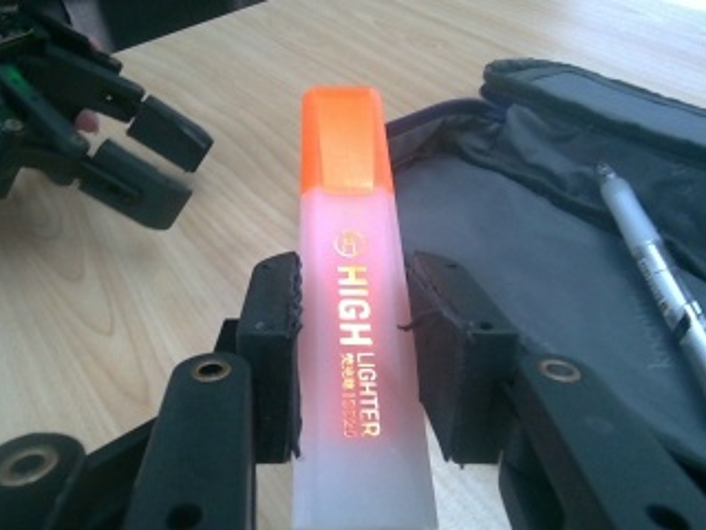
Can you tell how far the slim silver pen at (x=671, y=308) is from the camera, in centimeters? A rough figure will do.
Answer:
The camera is 19 cm from the slim silver pen at (x=671, y=308).
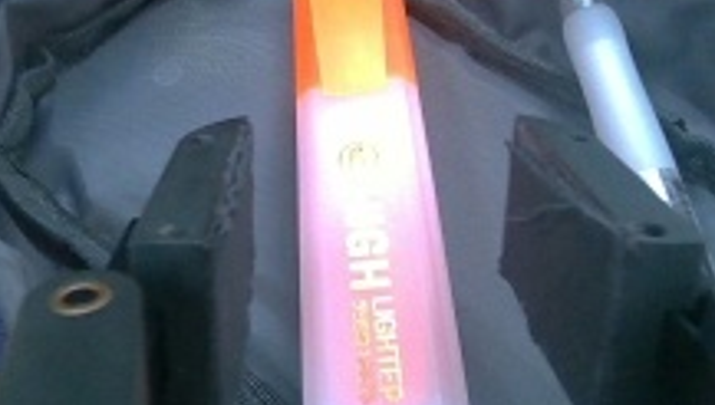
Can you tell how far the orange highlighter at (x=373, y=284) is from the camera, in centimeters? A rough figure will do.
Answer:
The camera is 12 cm from the orange highlighter at (x=373, y=284).
